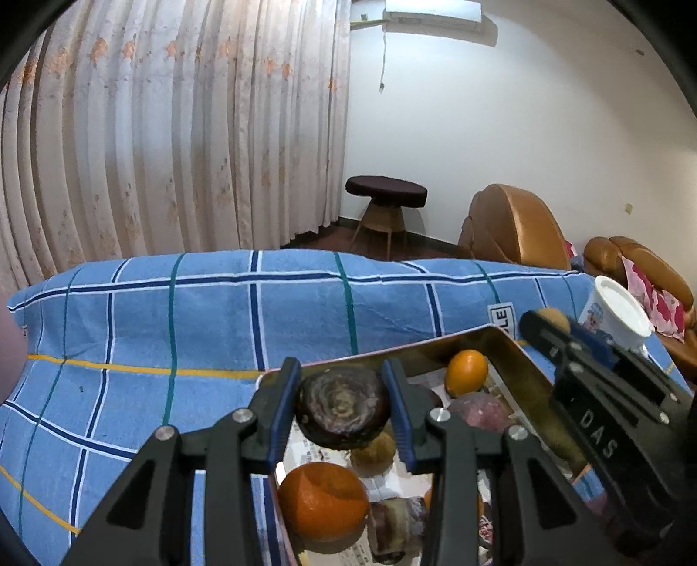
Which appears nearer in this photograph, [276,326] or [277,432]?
[277,432]

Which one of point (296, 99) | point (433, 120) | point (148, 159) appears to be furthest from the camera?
point (433, 120)

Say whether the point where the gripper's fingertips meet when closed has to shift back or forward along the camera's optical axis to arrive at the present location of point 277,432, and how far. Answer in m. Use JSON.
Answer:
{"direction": "back", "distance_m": 0.057}

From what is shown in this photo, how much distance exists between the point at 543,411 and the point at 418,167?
7.616 ft

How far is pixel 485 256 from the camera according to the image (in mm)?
1319

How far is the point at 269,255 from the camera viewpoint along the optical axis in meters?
0.234

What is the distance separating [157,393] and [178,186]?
3.488ft

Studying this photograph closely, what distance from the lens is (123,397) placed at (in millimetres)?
156

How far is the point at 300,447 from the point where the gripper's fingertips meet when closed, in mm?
73

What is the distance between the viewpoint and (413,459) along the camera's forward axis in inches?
2.58

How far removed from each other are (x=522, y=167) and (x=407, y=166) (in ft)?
3.435

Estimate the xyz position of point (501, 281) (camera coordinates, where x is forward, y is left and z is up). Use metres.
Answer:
(0.248, -0.172, 0.017)

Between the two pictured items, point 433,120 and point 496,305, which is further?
point 433,120

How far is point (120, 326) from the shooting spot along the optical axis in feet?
0.615

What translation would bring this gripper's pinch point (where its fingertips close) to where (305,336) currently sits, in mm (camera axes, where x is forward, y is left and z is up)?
(81, 28, 4)

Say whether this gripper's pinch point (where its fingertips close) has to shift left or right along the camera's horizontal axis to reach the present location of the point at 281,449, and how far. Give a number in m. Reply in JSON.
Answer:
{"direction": "left", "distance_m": 0.019}

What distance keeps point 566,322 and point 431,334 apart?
4.70 inches

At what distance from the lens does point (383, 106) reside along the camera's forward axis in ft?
6.069

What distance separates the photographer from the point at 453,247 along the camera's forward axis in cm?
226.5

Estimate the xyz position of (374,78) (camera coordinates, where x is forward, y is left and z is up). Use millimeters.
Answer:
(1713, -292, 1897)

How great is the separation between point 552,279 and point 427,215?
2.189 m

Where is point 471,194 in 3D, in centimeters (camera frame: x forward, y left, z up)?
(200.1, -114.3, 90.4)

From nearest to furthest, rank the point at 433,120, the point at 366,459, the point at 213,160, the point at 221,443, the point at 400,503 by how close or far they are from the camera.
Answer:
the point at 221,443, the point at 400,503, the point at 366,459, the point at 213,160, the point at 433,120

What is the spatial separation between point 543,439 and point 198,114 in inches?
54.25

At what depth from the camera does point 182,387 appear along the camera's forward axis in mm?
178

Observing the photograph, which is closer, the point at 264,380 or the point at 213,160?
the point at 264,380

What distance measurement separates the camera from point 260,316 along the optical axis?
0.209m
